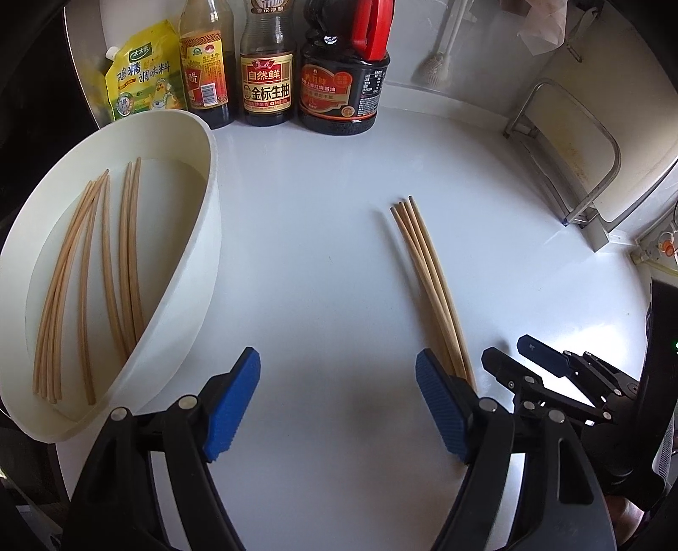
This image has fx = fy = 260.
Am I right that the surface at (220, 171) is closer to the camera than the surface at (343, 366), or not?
nope
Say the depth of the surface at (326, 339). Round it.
approximately 18 cm
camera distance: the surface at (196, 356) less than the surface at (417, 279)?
yep
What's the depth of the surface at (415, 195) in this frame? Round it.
approximately 25 cm
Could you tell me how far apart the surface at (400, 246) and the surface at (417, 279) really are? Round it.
approximately 3 cm
